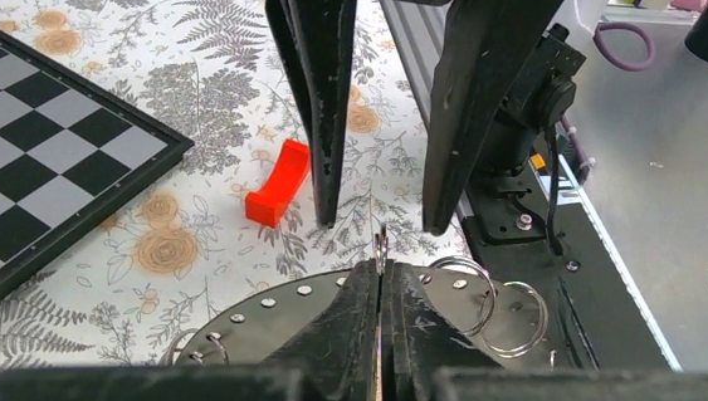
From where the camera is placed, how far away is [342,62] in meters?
0.13

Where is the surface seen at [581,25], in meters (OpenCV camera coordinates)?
(0.161, -0.124, 0.372)

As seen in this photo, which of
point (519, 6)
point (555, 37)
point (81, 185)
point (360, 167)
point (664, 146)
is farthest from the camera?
point (664, 146)

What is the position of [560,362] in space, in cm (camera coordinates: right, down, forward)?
(15.1, 11.9, 38.2)

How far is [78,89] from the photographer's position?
482 mm

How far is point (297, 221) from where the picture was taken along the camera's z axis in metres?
0.44

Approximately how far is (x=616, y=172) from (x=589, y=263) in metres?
0.13

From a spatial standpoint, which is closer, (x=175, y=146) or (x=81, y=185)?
(x=81, y=185)

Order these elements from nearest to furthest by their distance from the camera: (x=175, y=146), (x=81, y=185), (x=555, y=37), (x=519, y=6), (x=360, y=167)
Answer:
(x=519, y=6) → (x=555, y=37) → (x=81, y=185) → (x=175, y=146) → (x=360, y=167)

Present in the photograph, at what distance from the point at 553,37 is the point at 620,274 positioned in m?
0.21

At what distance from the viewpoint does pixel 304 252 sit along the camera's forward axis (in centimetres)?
42.2

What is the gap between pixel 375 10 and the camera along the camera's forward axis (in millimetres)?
662

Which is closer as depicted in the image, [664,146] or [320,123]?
[320,123]

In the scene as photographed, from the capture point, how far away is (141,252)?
40.7 centimetres

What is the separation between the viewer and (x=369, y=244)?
1.425 ft

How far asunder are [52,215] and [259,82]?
0.769ft

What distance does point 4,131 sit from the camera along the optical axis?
1.440 feet

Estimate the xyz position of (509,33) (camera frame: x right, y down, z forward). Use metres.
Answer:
(0.038, -0.040, 0.128)

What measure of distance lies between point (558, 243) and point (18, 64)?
0.49 meters

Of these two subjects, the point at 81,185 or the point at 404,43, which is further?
the point at 404,43

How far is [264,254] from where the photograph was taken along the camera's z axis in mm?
417

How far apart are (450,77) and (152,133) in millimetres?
361

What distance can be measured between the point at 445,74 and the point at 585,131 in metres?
0.46
